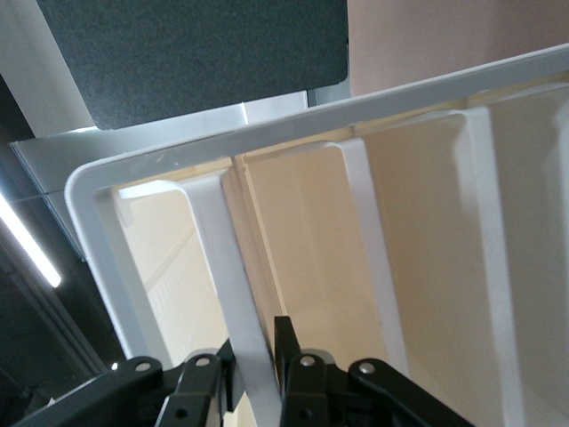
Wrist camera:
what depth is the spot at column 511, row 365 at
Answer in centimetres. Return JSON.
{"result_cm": 20.3}
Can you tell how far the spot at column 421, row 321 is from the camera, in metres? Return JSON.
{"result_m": 0.269}
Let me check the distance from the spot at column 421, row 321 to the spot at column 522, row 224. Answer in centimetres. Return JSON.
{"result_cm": 10.1}
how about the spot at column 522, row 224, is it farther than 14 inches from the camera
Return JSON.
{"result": false}
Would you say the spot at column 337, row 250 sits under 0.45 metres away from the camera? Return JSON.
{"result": true}
